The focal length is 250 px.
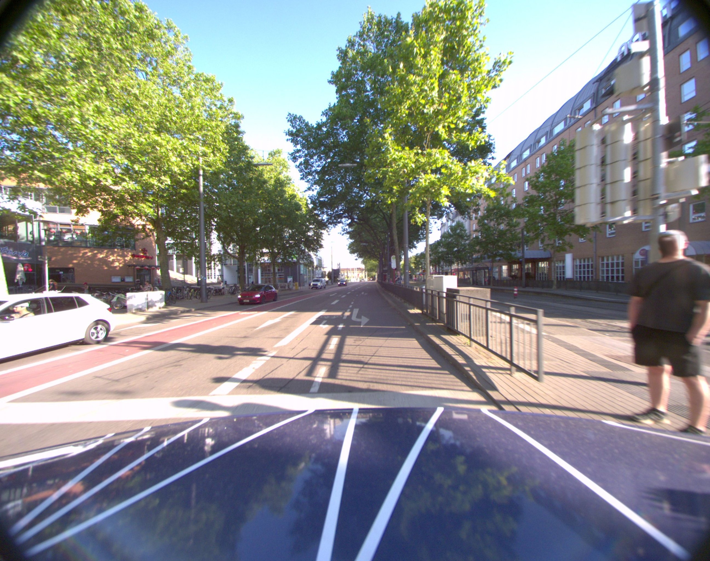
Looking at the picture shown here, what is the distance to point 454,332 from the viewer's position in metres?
6.01

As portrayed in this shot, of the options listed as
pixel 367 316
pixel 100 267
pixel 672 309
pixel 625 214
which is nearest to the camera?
pixel 672 309

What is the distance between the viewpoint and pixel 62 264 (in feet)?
108

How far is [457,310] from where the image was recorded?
551 centimetres

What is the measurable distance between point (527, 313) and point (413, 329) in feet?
21.3

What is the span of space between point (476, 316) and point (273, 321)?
27.2 feet

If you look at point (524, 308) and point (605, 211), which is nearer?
point (605, 211)

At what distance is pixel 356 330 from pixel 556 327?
19.5 feet

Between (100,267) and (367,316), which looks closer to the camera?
(367,316)

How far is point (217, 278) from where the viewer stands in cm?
7076

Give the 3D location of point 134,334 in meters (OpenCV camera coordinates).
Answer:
(-7.78, 1.79, 8.74)

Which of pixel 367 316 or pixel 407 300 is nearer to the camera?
pixel 367 316

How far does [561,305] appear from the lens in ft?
43.7

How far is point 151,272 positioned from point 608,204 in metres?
52.6

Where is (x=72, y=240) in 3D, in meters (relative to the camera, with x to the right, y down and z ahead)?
(-38.11, -5.76, 33.46)

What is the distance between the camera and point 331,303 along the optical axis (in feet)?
55.6

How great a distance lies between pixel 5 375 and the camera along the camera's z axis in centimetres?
499

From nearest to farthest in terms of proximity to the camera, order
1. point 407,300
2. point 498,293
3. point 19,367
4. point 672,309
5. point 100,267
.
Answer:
point 672,309 → point 19,367 → point 407,300 → point 498,293 → point 100,267

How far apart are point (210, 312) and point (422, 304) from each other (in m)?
12.2

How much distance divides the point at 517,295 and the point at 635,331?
794 inches

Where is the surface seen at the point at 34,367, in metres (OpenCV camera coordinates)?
(-7.10, 1.84, 5.49)

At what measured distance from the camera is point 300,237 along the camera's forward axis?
111 feet

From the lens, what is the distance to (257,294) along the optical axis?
57.4ft
